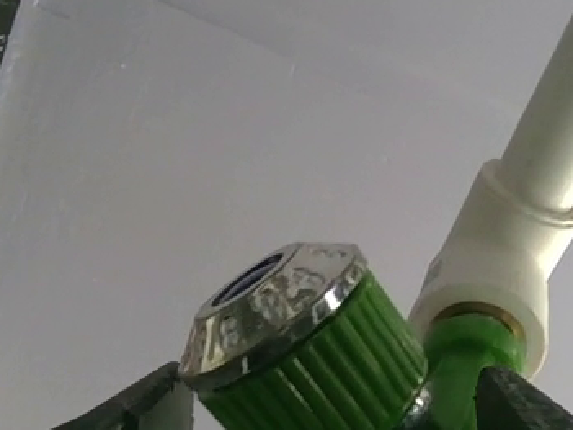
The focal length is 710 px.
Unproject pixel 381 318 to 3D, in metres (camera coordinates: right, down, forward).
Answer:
(0.016, 0.017, 0.114)

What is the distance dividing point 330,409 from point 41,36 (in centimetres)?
62.0

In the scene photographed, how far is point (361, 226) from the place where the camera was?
0.645m

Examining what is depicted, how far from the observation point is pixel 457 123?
0.629m

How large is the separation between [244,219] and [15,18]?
254 mm

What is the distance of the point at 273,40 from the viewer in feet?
2.102

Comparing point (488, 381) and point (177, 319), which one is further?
point (177, 319)

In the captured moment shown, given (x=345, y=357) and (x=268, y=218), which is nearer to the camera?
(x=345, y=357)

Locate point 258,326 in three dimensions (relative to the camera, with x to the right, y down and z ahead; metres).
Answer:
(-0.004, 0.017, 0.109)

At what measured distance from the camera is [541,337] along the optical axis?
0.182m

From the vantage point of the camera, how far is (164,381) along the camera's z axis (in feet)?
0.427

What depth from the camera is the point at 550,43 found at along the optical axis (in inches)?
24.26

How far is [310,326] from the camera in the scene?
0.107 meters

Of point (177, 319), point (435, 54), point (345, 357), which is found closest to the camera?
point (345, 357)

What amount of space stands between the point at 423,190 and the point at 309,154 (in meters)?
0.107

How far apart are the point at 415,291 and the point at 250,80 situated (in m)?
0.239

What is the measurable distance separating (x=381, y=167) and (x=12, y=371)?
0.398 metres

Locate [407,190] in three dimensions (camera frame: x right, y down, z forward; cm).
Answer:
(11.0, -2.2, 63.8)

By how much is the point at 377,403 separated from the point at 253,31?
1.856 ft

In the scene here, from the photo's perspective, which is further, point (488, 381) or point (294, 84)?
point (294, 84)

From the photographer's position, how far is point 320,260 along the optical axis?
0.117m

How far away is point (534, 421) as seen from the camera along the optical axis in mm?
99

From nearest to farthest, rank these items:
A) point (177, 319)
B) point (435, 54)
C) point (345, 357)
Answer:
point (345, 357) → point (435, 54) → point (177, 319)
